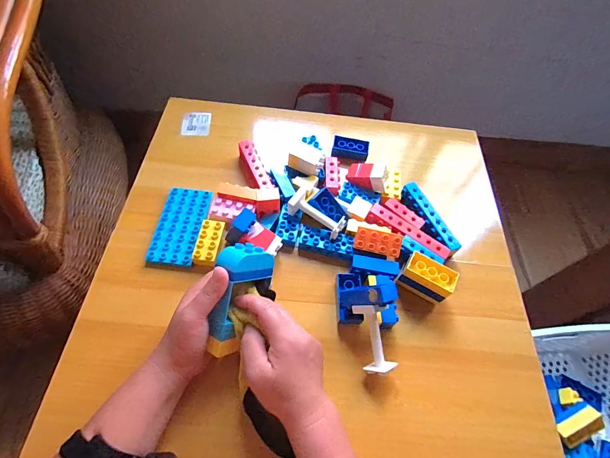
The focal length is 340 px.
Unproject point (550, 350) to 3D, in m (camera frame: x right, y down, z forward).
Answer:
(0.464, 0.229, 0.639)

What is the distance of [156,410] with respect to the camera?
0.341m

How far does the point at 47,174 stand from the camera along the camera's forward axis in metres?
0.651

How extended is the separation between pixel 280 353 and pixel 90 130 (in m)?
0.819

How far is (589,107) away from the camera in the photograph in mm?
1292

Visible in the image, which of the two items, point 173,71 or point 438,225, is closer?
point 438,225

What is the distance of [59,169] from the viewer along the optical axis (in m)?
0.649

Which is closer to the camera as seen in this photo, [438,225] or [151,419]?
[151,419]

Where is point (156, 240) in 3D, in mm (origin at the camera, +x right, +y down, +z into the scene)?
(-211, 16, 480)

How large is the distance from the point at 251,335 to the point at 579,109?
1.567 m

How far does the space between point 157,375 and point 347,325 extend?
230 mm

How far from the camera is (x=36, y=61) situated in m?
0.693

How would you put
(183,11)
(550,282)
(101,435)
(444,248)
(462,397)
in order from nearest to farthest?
(101,435)
(462,397)
(444,248)
(550,282)
(183,11)

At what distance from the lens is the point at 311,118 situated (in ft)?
2.198

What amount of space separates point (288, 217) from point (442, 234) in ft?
0.756

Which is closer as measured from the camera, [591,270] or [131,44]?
[591,270]

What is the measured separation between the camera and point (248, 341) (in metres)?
0.353

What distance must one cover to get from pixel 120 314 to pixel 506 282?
21.12 inches

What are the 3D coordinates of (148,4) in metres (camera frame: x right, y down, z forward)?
(-0.446, -0.637, 0.962)

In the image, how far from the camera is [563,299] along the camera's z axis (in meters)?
0.829

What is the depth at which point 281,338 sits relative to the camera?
1.128 feet

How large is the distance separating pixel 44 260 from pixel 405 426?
0.641m

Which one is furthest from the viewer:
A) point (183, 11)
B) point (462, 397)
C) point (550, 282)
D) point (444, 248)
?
point (183, 11)
